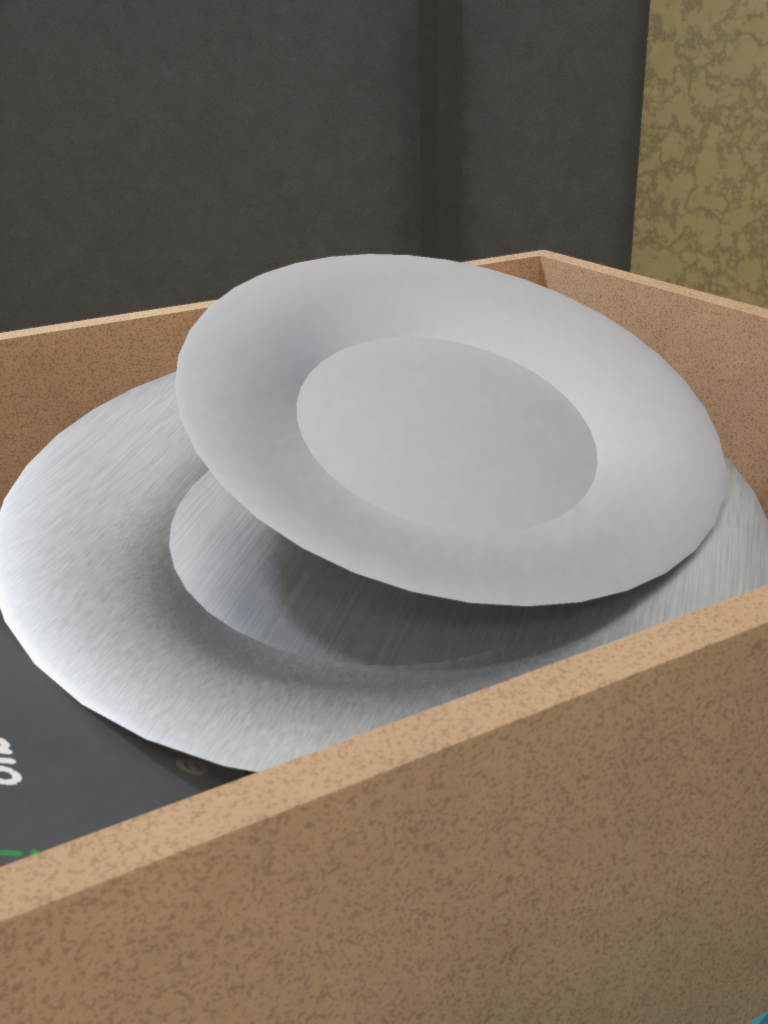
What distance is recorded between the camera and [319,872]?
0.16 m

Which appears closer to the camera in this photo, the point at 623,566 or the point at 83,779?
the point at 83,779

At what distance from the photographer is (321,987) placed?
6.68 inches

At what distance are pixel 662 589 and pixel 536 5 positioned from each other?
2641mm

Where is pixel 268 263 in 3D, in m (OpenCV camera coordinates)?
(-0.323, -0.696, 2.881)

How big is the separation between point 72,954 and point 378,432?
0.22m

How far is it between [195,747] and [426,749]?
0.284 feet

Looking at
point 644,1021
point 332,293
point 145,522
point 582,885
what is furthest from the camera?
point 332,293

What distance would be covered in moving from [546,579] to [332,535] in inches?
2.37

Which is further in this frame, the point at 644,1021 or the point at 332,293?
the point at 332,293

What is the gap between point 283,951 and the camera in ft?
0.53

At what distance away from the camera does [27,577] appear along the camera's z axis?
28.5 cm

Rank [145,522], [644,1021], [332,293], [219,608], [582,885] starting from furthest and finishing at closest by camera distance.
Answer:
[332,293] > [145,522] > [219,608] > [644,1021] > [582,885]

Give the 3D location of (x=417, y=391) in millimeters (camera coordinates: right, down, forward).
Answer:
(12, -42, 355)

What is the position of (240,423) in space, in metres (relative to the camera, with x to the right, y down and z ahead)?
(-0.044, -0.027, 0.314)

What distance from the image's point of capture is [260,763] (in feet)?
0.75

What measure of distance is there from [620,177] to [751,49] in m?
0.46

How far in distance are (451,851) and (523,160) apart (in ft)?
9.09

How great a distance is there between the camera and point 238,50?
2.65 metres

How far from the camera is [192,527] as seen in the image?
323mm

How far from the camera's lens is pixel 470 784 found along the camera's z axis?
0.17m

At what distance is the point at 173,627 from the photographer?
0.902ft
